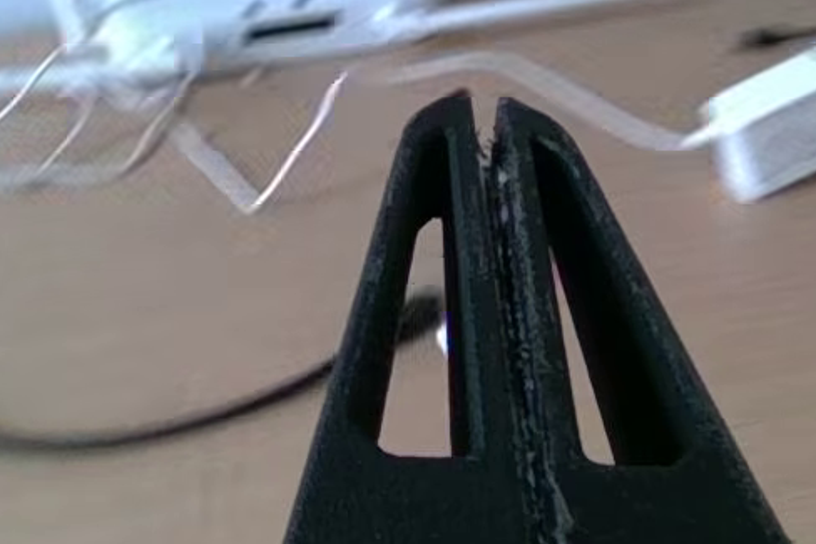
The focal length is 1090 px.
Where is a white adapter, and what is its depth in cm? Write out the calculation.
Location: (778, 128)
Endpoints: (757, 74), (807, 175)
Size in the image = sqrt((807 - 757)^2 + (175 - 74)^2) = 113 px
True size ≈ 5.1 cm
Depth = focal length * true size / size in the image = 1090 * 5.1 / 113 = 49.2 cm
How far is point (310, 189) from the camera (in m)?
0.52
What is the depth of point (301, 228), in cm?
49.1
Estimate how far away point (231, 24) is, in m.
0.63
